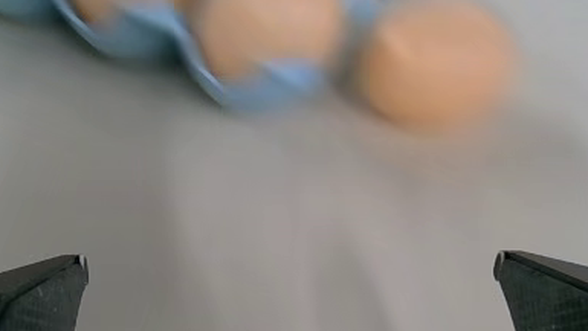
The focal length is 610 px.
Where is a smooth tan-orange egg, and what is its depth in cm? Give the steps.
Pixel: (436, 67)
Edge pixels: (359, 62), (515, 62)
Apparent size = 515 - 359 = 156 px
True size ≈ 5.3 cm
Distance = focal length * true size / apparent size = 610 * 5.3 / 156 = 20.7 cm
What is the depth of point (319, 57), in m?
0.17
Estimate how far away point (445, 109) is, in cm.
19.5
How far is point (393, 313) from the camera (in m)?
0.15
